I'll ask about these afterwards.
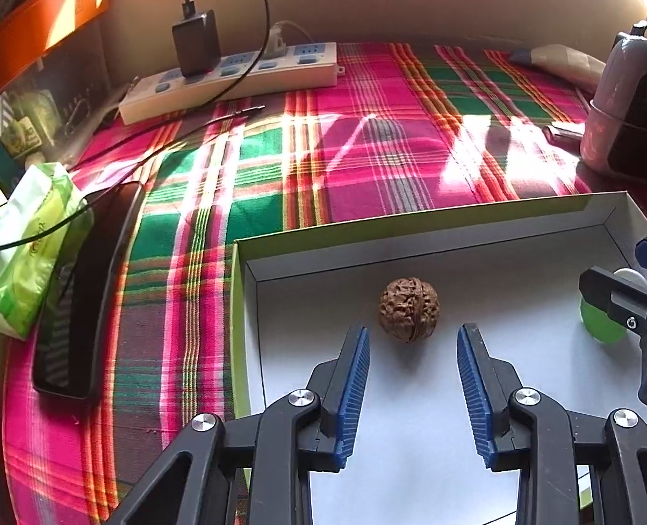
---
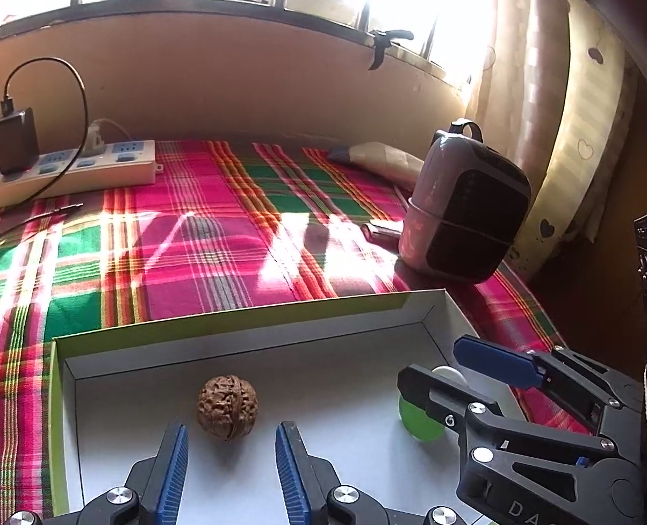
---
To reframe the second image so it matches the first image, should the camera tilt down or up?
Down
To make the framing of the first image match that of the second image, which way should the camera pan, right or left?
Right
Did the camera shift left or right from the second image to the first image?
Left
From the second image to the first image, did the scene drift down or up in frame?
Up
